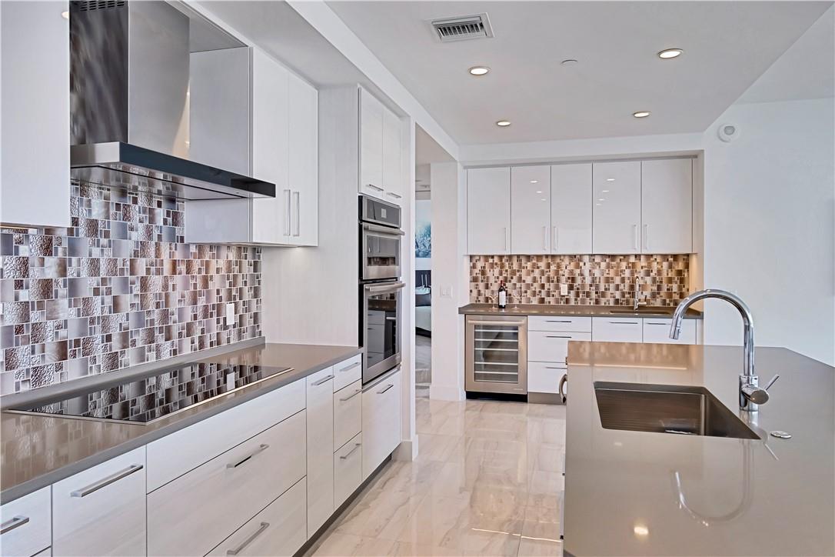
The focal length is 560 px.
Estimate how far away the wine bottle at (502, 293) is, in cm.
596.6
